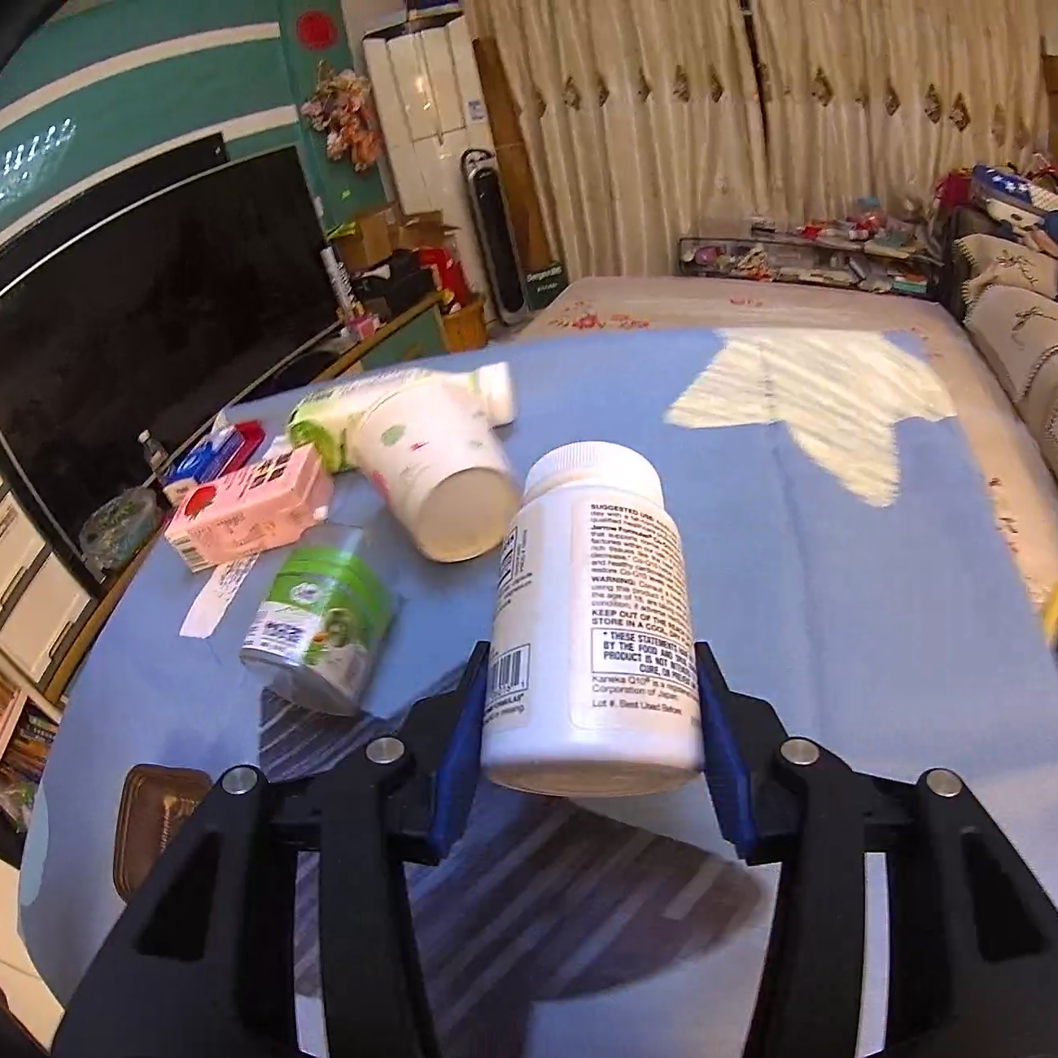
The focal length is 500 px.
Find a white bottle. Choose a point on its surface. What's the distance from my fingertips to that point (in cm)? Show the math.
Where the fingertips would meet: at (594, 670), depth ≈ 12.9 cm
White bottle: at (592, 692), depth ≈ 8.8 cm
Forward = object depth - fingertip depth = 8.8 - 12.9 = -4.1 cm
Right of the fingertips ≈ -0.1 cm
Down from the fingertips ≈ -0.7 cm
Total distance = sqrt(forward^2 + right^2 + down^2) = sqrt((-4.1)^2 + (-0.1)^2 + (-0.7)^2) = 4.2 cm
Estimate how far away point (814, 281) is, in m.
1.926
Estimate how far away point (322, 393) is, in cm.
30.8
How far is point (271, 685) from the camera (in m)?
0.185
